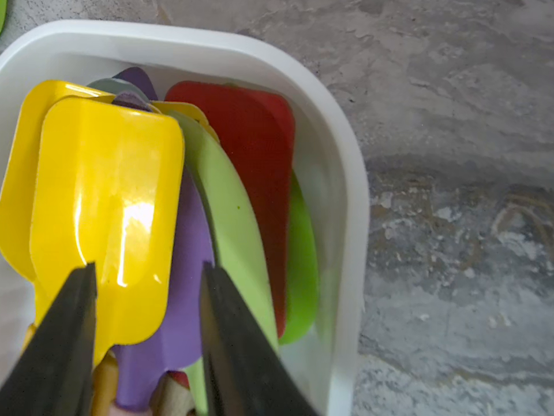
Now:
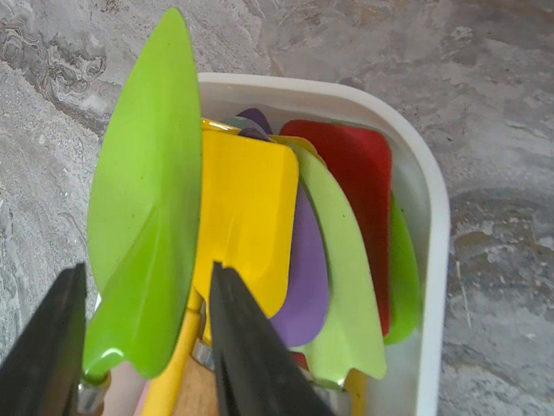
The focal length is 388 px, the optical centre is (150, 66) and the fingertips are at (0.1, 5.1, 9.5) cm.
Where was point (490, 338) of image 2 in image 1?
[384, 322]
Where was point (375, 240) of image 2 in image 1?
[273, 228]
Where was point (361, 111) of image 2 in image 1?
[264, 69]
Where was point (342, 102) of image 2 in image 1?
[242, 58]
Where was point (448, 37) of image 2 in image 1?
out of view
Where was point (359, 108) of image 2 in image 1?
[261, 66]
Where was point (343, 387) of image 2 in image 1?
out of view
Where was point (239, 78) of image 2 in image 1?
[120, 27]
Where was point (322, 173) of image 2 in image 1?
[212, 148]
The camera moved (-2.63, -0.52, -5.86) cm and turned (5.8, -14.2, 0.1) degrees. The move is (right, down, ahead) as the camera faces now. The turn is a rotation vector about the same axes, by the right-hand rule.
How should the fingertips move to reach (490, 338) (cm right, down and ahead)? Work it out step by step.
Same point in image 1: (384, 322)
Lens distortion: small
With the camera's turn undone = (384, 322) rotated by (-5.8, 14.2, -0.1) degrees = (575, 452)
Shift in y = 452 - 338 = 114 px
Pixels from centre = 452 - 66 = 386 px
Depth = (focal length * move down - pixels from centre * move ahead) / shift = (388 * (-0.52) - 386 * (-5.86)) / 114 = (-201.76 - (-2261.96)) / 114 = 2060.2 / 114 = 18.1 cm
Right of the camera: about 15.9 cm
Down from the camera: about 11.8 cm
Offset = (right, down, depth) - fingertips = (15.9, 11.8, 18.1) - (0.1, 5.1, 9.5) = (15.8, 6.7, 8.6) cm
Between the fingers? no
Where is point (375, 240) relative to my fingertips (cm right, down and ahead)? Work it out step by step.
Same point in image 1: (273, 228)
Lens distortion: small
With the camera's turn undone = (273, 228) rotated by (-5.8, 14.2, -0.1) degrees = (402, 301)
Shift in y = 301 - 240 = 61 px
Pixels from centre = 301 - 66 = 235 px
Depth = (focal length * move down - pixels from centre * move ahead) / shift = (388 * (-0.52) - 235 * (-5.86)) / 61 = (-201.76 - (-1377.1)) / 61 = 1175.34 / 61 = 19.3 cm
Right of the camera: about 11.3 cm
Down from the camera: about 8.1 cm
Offset = (right, down, depth) - fingertips = (11.3, 8.1, 19.3) - (0.1, 5.1, 9.5) = (11.2, 3.0, 9.8) cm
Between the fingers? no
